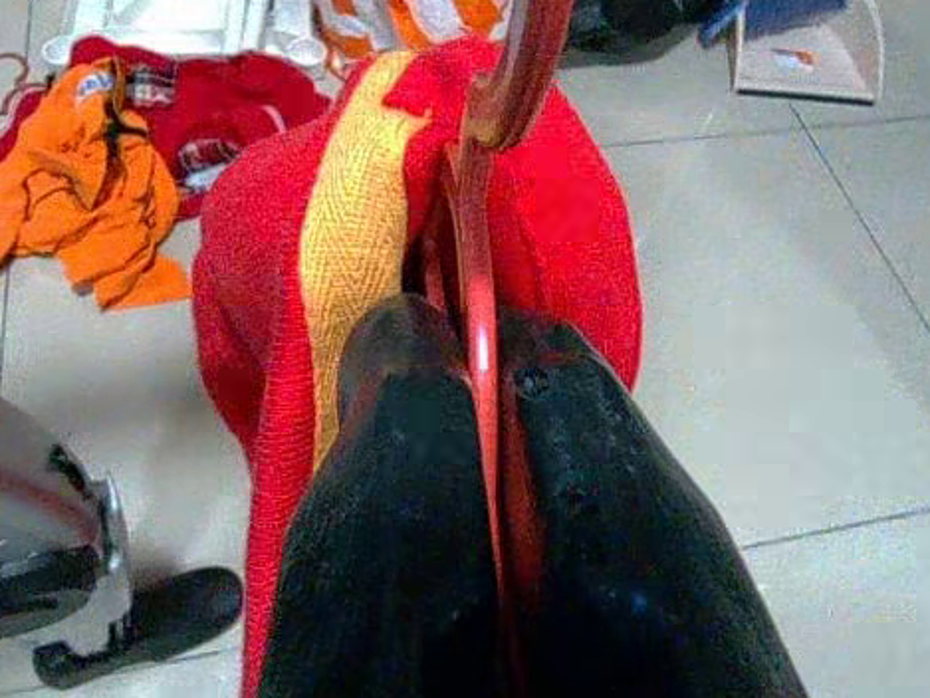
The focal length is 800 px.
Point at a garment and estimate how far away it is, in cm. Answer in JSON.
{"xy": [84, 193], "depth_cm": 93.3}
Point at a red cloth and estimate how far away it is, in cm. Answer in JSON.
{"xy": [564, 264], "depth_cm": 12.1}
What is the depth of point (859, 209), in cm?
104.8
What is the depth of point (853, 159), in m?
1.095
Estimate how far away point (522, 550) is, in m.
0.064
